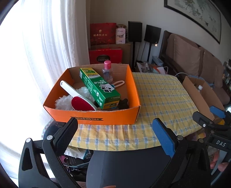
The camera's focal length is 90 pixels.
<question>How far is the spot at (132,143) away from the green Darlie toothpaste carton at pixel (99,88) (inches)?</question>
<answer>approx. 7.4 inches</answer>
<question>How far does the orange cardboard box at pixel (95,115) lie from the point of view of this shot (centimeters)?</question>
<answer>approx. 21.8 centimeters</answer>
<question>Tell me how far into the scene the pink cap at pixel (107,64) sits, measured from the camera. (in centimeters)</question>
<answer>approx. 32.2 centimeters</answer>
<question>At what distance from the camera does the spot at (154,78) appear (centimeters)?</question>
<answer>approx. 47.9 centimeters</answer>
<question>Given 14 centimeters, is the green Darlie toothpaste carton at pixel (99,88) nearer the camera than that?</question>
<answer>no</answer>
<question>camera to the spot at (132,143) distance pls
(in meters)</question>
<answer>approx. 0.224 meters</answer>
